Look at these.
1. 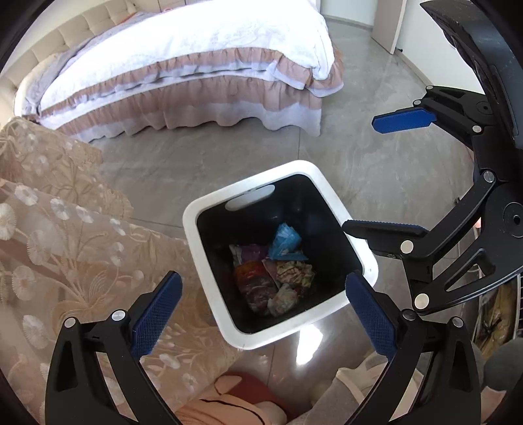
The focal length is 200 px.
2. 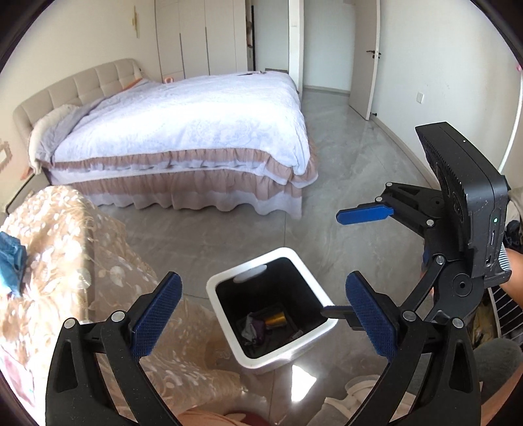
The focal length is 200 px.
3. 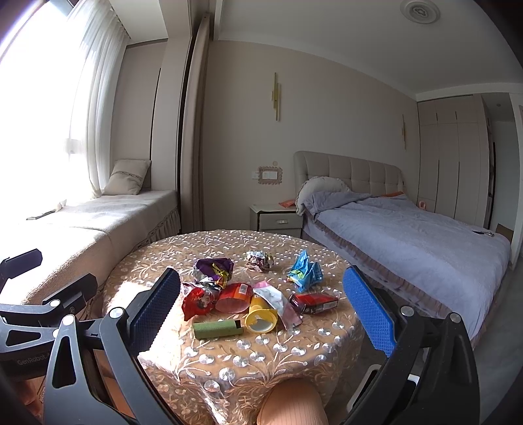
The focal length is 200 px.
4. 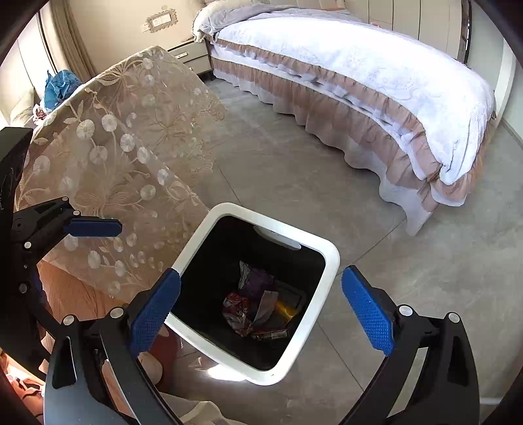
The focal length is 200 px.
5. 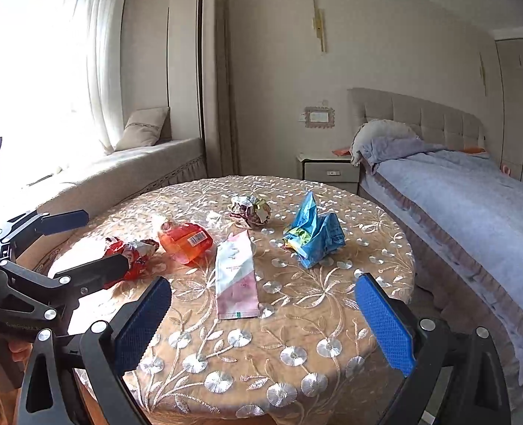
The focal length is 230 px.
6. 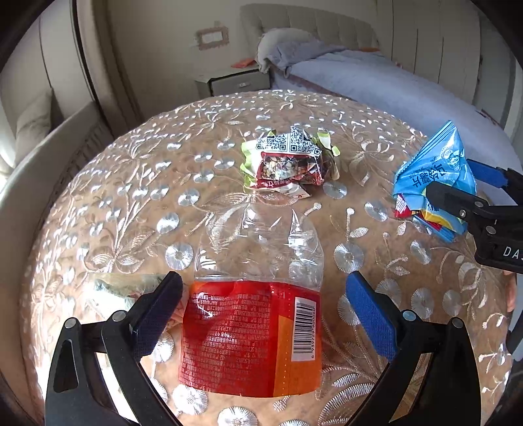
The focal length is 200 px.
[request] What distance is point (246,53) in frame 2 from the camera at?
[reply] 2.199 m.
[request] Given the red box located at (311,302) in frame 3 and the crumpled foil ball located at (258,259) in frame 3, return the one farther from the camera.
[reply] The crumpled foil ball.
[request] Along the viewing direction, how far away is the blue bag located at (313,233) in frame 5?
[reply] 0.296 m.
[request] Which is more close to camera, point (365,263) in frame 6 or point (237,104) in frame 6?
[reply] Point (365,263) in frame 6.
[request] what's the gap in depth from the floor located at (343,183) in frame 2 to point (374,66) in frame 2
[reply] 0.492 m.
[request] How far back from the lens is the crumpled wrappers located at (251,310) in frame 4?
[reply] 0.422 m.
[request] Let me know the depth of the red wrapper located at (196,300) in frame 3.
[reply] 0.350 m.
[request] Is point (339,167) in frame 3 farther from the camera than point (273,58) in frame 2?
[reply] No.
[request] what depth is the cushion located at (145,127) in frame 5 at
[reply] 1.389 m.
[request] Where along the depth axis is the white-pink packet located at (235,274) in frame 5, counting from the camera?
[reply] 0.258 m.
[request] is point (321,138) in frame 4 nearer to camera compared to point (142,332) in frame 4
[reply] No.
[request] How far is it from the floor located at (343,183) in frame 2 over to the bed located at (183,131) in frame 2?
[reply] 0.885 m.
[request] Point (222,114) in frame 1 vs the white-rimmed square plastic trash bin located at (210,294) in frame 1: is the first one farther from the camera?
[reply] Yes.
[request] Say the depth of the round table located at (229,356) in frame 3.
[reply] 0.261 m.
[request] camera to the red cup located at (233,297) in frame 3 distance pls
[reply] 0.369 m.
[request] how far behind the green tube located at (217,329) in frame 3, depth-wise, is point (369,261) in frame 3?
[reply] 0.766 m.
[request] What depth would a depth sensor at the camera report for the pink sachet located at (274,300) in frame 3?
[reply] 0.382 m.
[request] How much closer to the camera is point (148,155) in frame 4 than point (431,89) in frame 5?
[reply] 1.370 m.
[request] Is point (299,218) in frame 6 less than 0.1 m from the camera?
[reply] No.
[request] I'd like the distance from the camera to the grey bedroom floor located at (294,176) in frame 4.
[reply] 0.705 m.
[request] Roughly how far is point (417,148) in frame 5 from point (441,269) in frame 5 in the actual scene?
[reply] 1.055 m.
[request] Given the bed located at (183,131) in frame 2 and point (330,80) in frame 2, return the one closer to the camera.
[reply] The bed located at (183,131) in frame 2.
